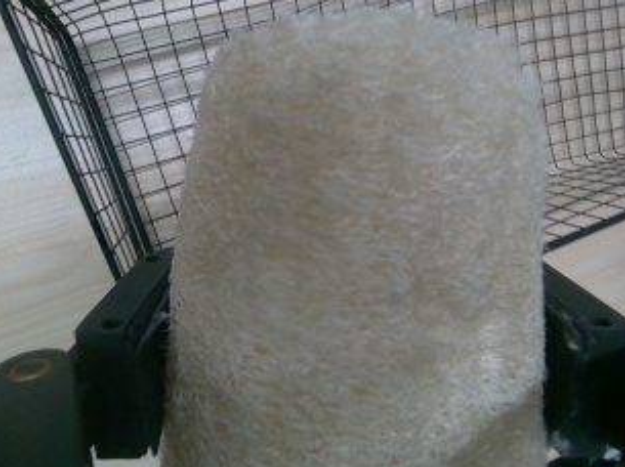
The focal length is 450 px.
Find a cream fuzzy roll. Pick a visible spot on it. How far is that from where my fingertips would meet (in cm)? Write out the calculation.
Where the fingertips would meet: at (329, 275), depth ≈ 11.4 cm
Cream fuzzy roll: at (355, 363), depth ≈ 6.1 cm
Forward = object depth − fingertip depth = 6.1 − 11.4 = -5.3 cm
Right of the fingertips ≈ -0.1 cm
Down from the fingertips ≈ 0.9 cm
Distance = √(forward² + right² + down²) = √((-5.3)² + (-0.1)² + 0.9²) = 5.4 cm
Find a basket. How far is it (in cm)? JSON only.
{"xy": [623, 56], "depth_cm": 28.6}
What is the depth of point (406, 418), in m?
0.061
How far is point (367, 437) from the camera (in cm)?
6.1
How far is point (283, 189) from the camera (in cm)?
6.2
